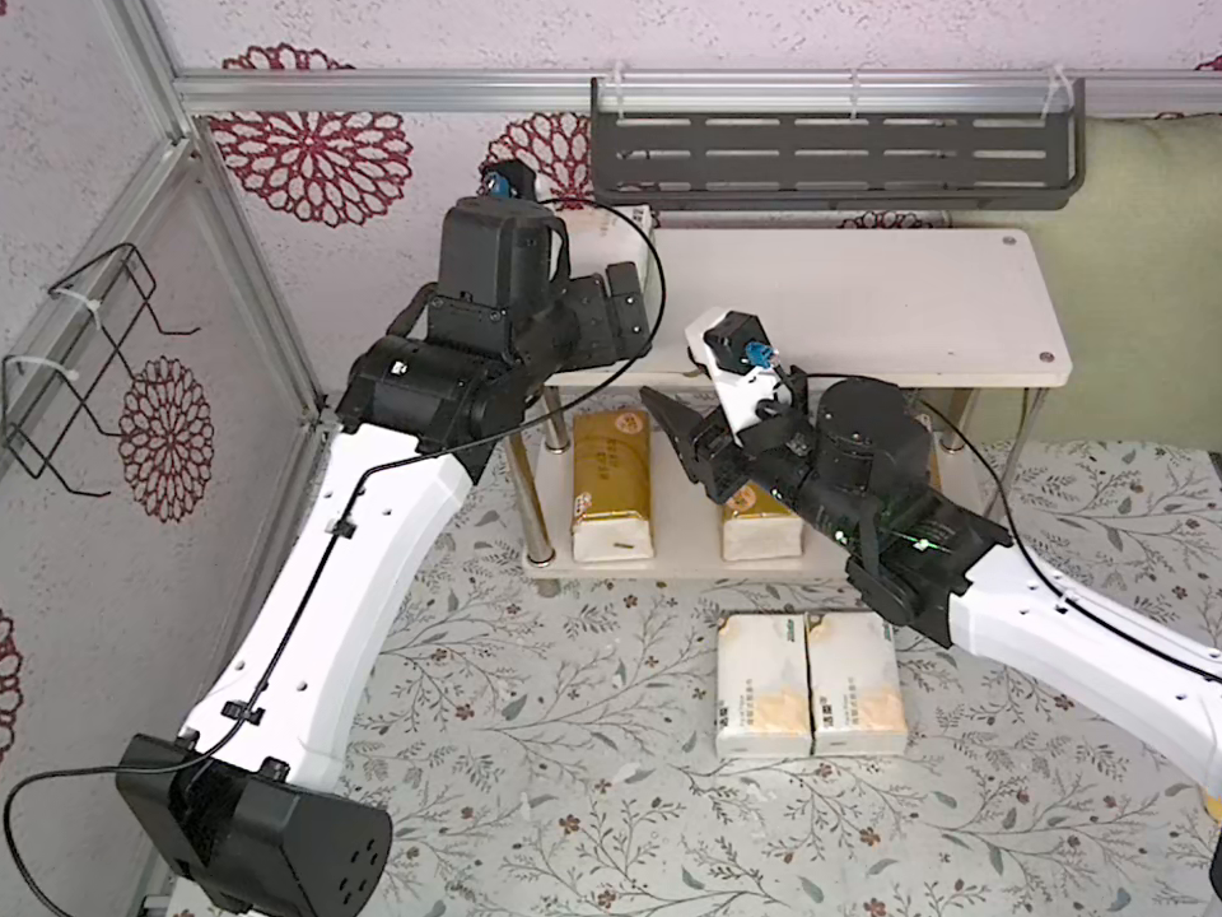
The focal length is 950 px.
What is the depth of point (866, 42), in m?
0.944
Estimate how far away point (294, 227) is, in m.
1.079
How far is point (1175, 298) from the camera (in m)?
1.019
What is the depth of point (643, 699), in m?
0.968
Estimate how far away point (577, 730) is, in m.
0.947
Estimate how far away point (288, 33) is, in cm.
91.7
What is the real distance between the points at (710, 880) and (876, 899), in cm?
14.9
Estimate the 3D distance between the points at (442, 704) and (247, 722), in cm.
53.9
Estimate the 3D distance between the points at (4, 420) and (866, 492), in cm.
63.5
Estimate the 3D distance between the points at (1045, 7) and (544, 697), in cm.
84.4
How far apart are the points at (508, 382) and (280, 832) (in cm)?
25.1
